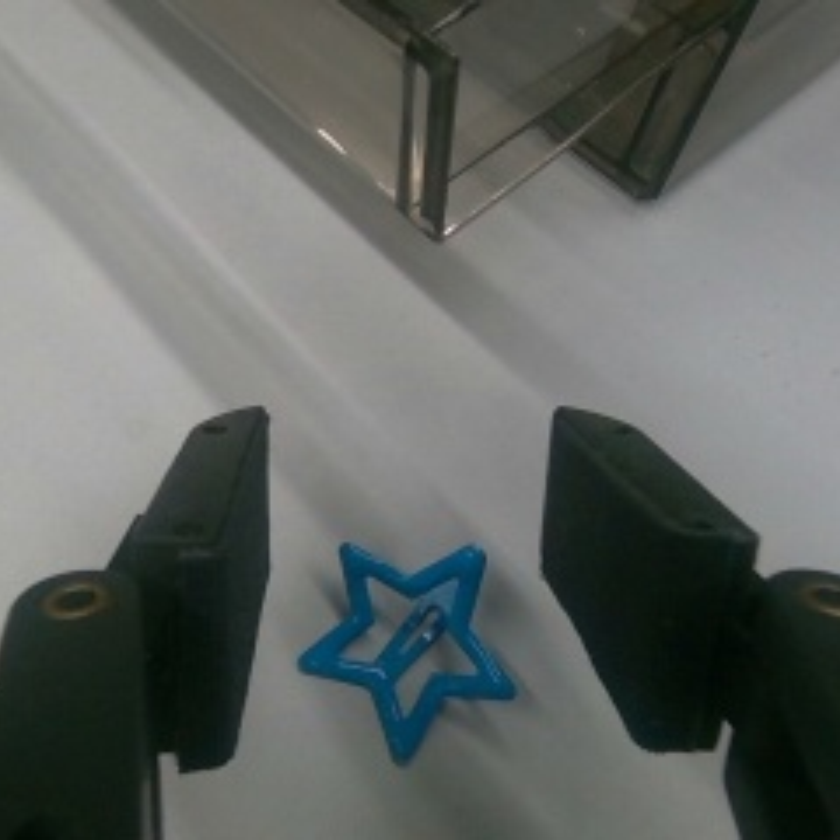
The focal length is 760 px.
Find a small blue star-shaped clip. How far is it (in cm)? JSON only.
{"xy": [446, 586], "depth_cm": 11.6}
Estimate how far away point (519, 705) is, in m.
0.110
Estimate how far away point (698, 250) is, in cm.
14.6
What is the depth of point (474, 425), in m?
0.130
